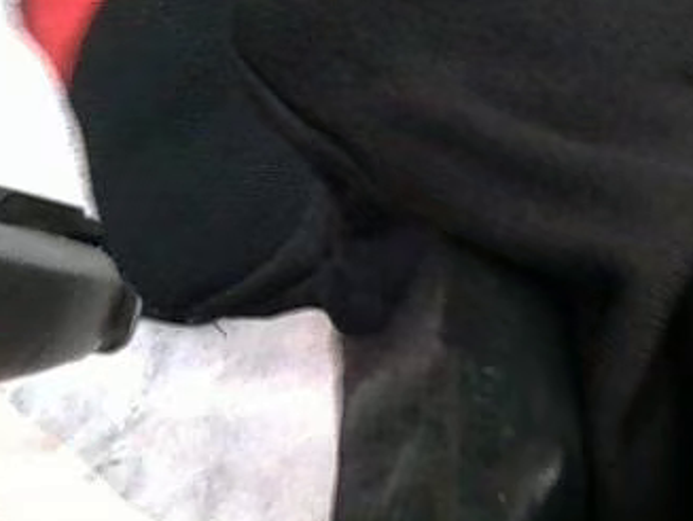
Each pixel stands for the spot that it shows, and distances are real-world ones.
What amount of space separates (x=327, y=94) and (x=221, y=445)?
2.667 feet

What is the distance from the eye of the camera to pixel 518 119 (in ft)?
0.20

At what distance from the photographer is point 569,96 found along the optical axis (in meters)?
0.06

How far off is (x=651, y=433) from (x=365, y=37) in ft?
0.12

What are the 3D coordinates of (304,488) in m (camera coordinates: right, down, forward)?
(-0.038, 0.218, 0.854)

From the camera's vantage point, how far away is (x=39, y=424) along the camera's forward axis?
849 millimetres

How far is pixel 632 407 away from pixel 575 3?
2.9cm

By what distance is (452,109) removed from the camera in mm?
61

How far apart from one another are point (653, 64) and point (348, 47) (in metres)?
0.02

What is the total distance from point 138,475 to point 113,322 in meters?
0.40

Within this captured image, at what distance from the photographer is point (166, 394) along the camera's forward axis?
2.779 ft

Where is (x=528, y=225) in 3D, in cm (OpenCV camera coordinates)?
(1.3, -0.2, 5.9)

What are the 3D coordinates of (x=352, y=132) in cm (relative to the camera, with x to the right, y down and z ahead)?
(0.1, -1.0, 6.5)

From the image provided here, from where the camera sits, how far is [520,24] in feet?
0.20

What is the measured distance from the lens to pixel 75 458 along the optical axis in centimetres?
85.0

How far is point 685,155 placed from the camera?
0.194 feet

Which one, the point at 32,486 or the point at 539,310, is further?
the point at 32,486

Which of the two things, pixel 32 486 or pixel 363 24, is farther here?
pixel 32 486

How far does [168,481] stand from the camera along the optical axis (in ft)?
2.78
